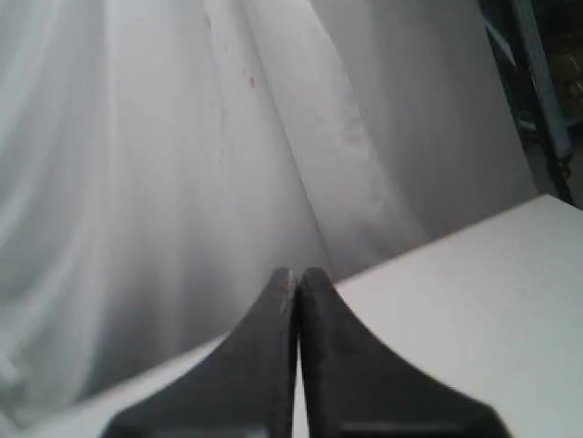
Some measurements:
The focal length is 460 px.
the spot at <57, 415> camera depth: 68 centimetres
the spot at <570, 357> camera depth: 39 centimetres
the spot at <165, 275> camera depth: 95 centimetres
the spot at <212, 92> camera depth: 86 centimetres
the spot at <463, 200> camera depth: 99 centimetres
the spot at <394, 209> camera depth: 92 centimetres
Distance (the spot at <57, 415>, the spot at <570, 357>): 66 centimetres
